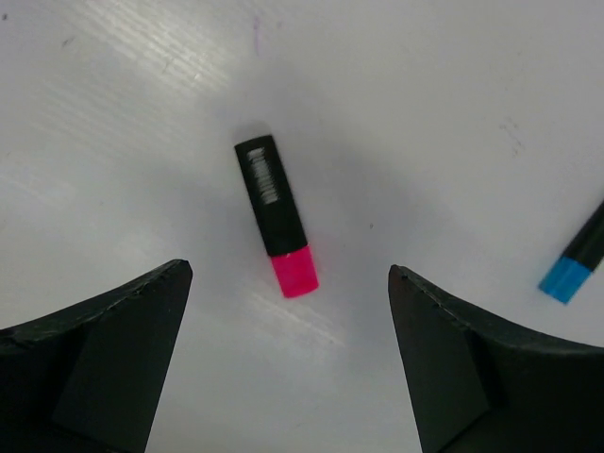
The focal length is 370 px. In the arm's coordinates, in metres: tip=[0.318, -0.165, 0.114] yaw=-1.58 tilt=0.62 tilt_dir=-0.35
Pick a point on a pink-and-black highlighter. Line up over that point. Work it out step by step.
Pink-and-black highlighter: pixel (277, 219)
Going straight down, the gripper lands at: (261, 218)
Gap right in the image ≈ 0.010 m
Gap up in the image ≈ 0.000 m
Image right, in the arm's axes = (cos(yaw), sin(yaw)) = (cos(-1.58), sin(-1.58)) = (-0.009, -1.000)
Image up, in the arm's axes = (-sin(yaw), cos(yaw)) = (1.000, -0.009)
Move = gap right * image right + gap up * image up = 0.010 * (-0.009, -1.000) + 0.000 * (1.000, -0.009) = (0.000, -0.010) m
Target = tip + move = (0.318, -0.165) + (0.000, -0.010) = (0.318, -0.175) m
Length of the move = sqrt(0.000^2 + (-0.010)^2) = 0.010 m
Lined up already (within 0.02 m)? 0.010 < 0.02, so yes
